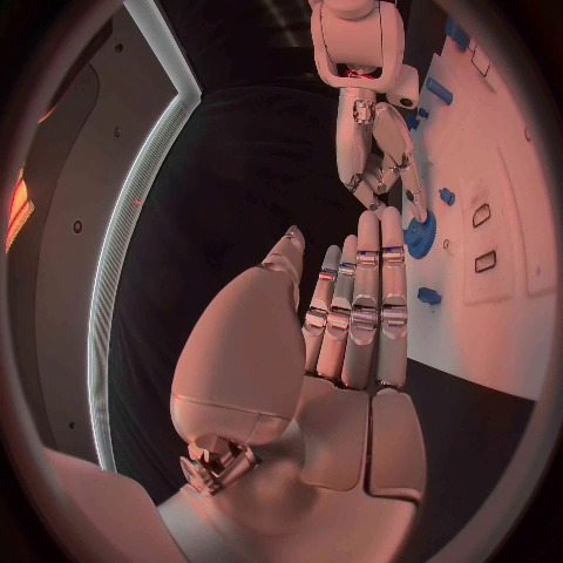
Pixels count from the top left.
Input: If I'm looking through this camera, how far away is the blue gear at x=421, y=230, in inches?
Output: 6.8 inches
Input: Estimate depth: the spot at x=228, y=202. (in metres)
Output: 0.682 metres
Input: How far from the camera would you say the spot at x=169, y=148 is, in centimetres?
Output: 89.3 centimetres
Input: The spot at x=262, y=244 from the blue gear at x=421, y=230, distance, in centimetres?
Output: 53.7 centimetres
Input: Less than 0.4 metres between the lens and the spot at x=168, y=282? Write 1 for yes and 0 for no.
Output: 0
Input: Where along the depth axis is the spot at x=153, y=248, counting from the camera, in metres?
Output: 0.741 metres
